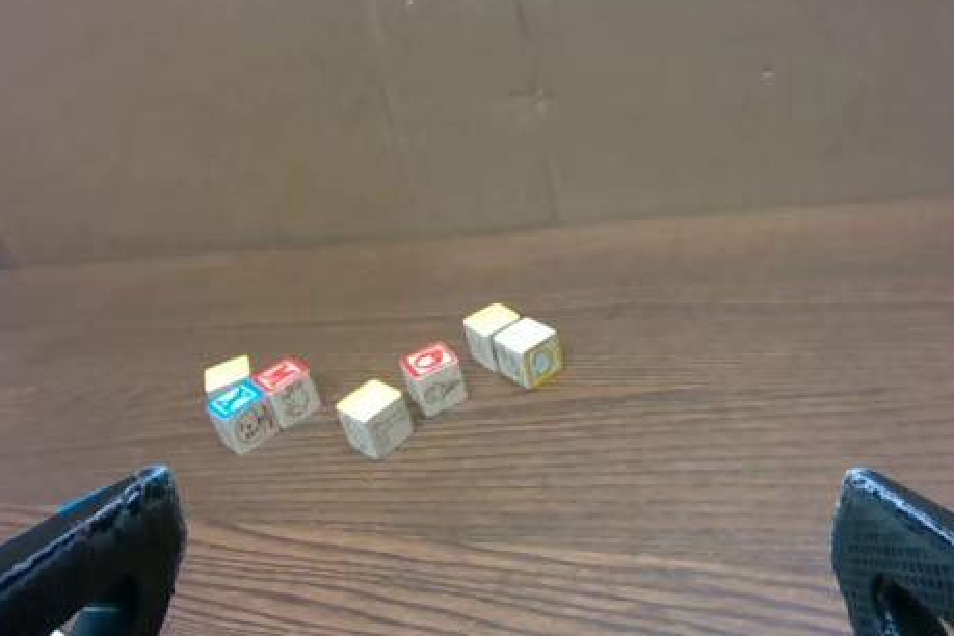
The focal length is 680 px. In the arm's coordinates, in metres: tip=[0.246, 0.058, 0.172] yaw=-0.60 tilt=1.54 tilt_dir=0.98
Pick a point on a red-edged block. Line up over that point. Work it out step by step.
Red-edged block: pixel (285, 379)
Spot straight below the gripper: below the image
Error right in the image ≈ -0.180 m
Error up in the image ≈ 0.290 m
Image right, in the arm's axes = (cos(yaw), sin(yaw)) = (cos(-0.60), sin(-0.60)) = (0.825, -0.565)
Image up, in the arm's axes = (-sin(yaw), cos(yaw)) = (0.565, 0.825)
Move = error right × image right + error up × image up = -0.180 × (0.825, -0.565) + 0.290 × (0.565, 0.825) = (0.015, 0.341) m
New position = tip + move = (0.246, 0.058) + (0.015, 0.341) = (0.261, 0.399) m
Distance to move = √(0.015² + 0.341²) = 0.341 m
Lined up before the move (within 0.02 m)? 0.341 ≥ 0.02, so no
